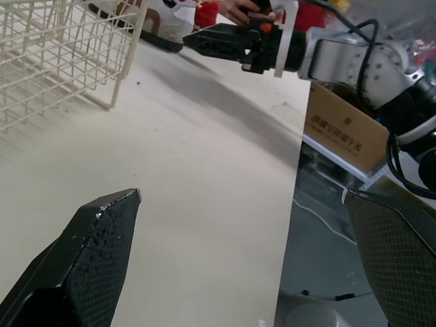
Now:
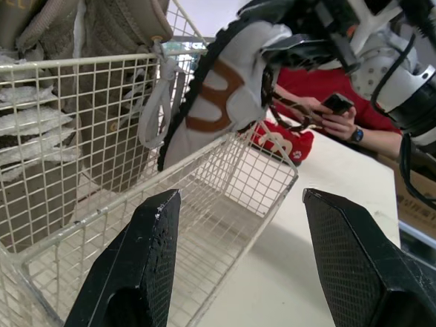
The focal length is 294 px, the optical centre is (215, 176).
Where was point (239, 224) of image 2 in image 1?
[87, 78]
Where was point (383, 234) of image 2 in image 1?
on the gripper
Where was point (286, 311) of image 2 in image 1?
[127, 176]
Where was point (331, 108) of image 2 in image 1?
[255, 3]
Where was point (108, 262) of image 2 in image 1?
on the gripper
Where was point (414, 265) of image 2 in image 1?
on the gripper
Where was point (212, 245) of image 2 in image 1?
[29, 95]
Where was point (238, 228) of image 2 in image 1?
[82, 83]
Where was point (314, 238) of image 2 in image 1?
on the gripper
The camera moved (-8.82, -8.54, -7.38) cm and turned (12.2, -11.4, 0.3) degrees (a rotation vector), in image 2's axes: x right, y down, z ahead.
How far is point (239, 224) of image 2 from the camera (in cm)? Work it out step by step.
Same point in image 1: (87, 78)
Lens distortion: small
Without the rotation = (87, 78) rotated by (-12.2, 11.4, -0.3) degrees = (156, 148)
Parallax in x = 156 - 239 = -83 px
Pixels from centre = 156 - 215 = -59 px
Depth = (focal length · move right - pixels from centre · move ahead) / parallax = (294 · (-8.82) - (-59) · (-7.38)) / (-83) = (-2593.08 - 435.42) / (-83) = -3028.5 / (-83) = 36.5 cm
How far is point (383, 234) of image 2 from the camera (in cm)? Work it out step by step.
Same point in image 1: it moves with the camera, so can't triangulate
Depth by eye ≈ 6.7 cm
